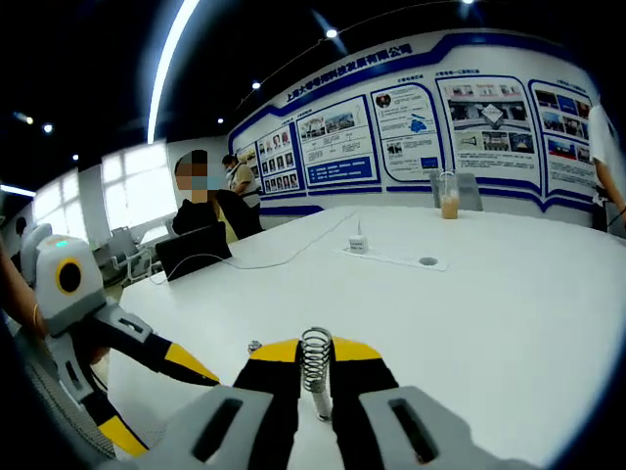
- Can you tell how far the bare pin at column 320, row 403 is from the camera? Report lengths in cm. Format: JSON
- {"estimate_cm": 12.3}
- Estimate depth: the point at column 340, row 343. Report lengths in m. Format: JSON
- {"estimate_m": 0.095}
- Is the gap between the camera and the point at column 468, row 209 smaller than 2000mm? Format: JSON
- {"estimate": true}
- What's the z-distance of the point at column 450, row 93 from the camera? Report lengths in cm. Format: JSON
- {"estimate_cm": 124.3}
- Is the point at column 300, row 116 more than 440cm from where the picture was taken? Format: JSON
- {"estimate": false}
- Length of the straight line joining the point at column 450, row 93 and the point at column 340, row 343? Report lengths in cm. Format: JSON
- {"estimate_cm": 223.6}
